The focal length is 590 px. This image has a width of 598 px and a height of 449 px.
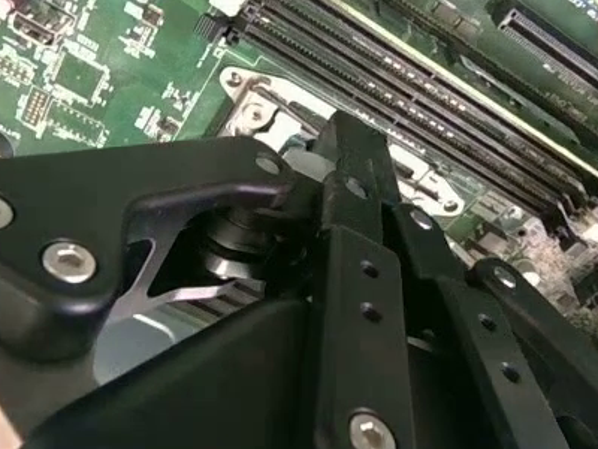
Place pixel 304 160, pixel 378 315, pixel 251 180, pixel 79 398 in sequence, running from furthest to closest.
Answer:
pixel 304 160 > pixel 251 180 > pixel 378 315 > pixel 79 398

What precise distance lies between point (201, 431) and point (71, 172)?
4.2 centimetres

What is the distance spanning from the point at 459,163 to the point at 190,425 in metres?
0.169

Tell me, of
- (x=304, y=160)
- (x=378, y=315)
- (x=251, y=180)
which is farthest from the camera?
(x=304, y=160)

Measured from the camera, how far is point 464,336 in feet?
0.289

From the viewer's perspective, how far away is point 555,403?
0.100 metres

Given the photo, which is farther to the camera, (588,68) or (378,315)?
(588,68)

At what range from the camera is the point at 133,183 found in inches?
3.50

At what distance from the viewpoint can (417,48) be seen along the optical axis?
6.22 inches

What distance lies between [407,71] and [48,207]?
0.144m

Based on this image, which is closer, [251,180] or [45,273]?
[45,273]

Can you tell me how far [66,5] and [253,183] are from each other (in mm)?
126

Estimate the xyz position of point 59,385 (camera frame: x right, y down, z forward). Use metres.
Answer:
(-0.027, 0.018, 0.069)

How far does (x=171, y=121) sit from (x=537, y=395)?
6.48 inches

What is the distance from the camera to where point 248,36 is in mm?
186

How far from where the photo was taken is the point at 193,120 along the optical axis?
0.213m

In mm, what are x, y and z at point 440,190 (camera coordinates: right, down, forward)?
(53, -13, 222)

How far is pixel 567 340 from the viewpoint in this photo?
106 mm

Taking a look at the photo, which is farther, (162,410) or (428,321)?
(428,321)

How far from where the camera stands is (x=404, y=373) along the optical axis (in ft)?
0.249

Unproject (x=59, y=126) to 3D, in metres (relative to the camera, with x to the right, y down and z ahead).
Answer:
(-0.089, -0.037, 0.219)

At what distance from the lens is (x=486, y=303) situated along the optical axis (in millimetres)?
98

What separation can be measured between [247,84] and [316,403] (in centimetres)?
15.2
